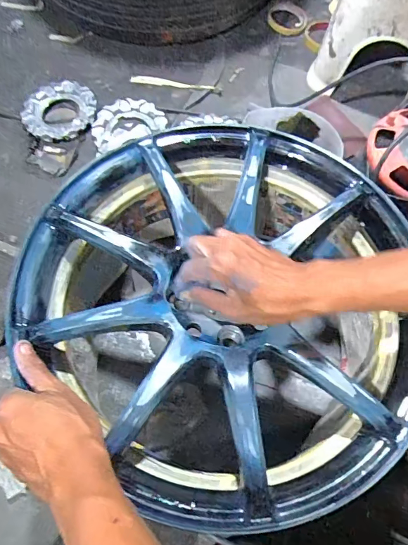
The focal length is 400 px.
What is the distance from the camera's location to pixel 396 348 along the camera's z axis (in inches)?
16.94

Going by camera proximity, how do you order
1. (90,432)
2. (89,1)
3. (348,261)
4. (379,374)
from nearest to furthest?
1. (90,432)
2. (348,261)
3. (379,374)
4. (89,1)

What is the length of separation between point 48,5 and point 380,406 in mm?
968

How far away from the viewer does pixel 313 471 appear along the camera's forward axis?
0.368m

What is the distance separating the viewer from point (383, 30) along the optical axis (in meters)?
0.653

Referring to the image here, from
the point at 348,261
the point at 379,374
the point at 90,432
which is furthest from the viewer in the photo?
the point at 379,374

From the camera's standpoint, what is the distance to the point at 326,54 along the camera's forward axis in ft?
2.373

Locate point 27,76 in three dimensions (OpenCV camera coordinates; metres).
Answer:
(-0.334, -0.370, 0.761)

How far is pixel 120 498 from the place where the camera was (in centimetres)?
24.8

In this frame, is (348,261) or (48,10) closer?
(348,261)

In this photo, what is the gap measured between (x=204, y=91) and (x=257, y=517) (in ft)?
2.318

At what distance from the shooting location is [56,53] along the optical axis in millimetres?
798

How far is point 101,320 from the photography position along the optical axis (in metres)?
0.392

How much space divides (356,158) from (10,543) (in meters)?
0.777

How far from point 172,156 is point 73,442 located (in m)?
0.353

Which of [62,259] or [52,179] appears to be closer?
[62,259]

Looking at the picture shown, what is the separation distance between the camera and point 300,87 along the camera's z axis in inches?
30.95

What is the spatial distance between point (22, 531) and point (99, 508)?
13.48 inches

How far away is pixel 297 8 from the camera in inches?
33.11

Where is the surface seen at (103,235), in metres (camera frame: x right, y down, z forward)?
(-0.108, -0.040, 0.432)

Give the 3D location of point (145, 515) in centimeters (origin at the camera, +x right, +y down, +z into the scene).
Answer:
(-4.6, 19.2, 31.8)

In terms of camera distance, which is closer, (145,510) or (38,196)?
(145,510)

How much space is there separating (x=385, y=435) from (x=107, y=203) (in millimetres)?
390
